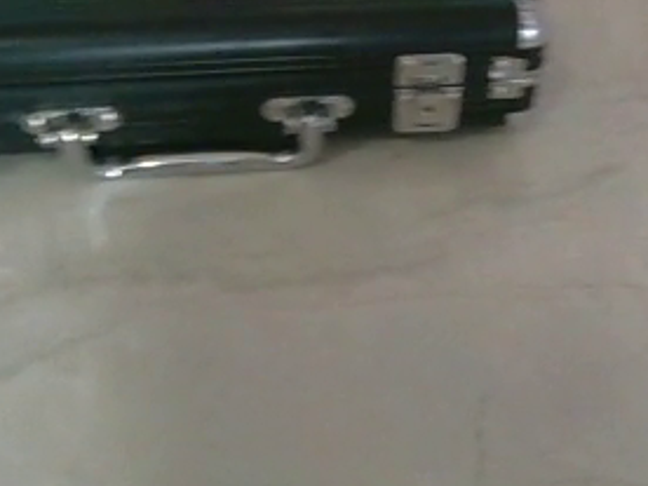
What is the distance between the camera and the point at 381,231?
387 millimetres

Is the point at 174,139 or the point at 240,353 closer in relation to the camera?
the point at 240,353

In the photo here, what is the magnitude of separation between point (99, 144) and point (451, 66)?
5.92 inches

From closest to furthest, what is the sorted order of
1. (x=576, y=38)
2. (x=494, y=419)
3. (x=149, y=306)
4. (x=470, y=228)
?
(x=494, y=419)
(x=149, y=306)
(x=470, y=228)
(x=576, y=38)

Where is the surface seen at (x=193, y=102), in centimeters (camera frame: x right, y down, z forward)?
(-5.2, -5.8, 38.1)

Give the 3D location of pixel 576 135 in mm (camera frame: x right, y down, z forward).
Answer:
(120, -51, 426)

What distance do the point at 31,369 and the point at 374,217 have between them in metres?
0.14

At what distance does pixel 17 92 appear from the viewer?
14.62 inches

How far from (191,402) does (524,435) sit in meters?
0.12

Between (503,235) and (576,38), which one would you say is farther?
(576,38)

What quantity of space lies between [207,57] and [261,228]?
0.07 m

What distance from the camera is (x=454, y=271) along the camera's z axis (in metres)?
0.37

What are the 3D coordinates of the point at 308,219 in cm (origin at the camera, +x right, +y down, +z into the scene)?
(-0.6, -1.0, 39.2)

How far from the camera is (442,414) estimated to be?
33.0 cm

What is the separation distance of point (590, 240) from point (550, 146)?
5.8cm

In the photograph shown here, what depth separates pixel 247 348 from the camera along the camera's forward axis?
1.149 feet

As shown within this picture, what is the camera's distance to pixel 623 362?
1.124 ft

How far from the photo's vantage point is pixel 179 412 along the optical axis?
1.095ft

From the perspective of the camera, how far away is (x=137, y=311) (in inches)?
14.23

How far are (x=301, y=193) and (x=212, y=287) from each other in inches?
2.37

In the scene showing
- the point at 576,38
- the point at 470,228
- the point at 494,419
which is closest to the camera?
the point at 494,419

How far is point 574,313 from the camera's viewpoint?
35.8 centimetres

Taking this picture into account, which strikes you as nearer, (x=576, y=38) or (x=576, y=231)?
(x=576, y=231)
